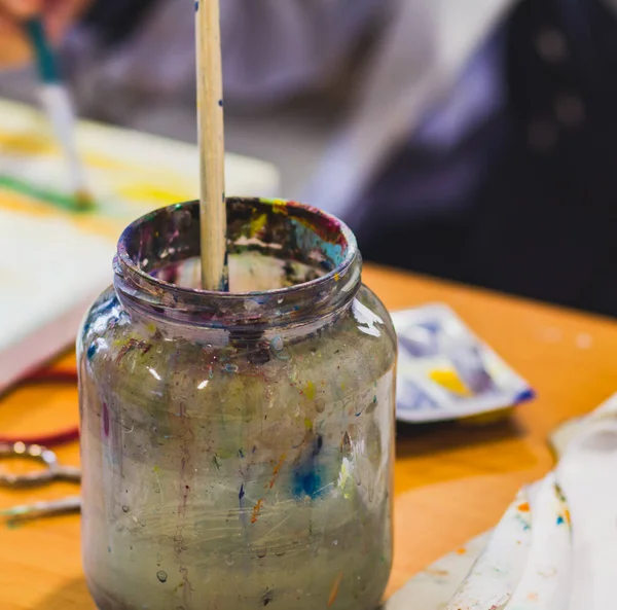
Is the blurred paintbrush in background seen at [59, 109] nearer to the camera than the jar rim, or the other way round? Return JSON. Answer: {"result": "jar rim"}
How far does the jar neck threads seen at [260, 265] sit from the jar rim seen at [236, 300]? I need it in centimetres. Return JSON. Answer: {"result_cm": 6.4}
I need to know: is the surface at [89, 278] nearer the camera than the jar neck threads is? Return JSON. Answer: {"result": false}
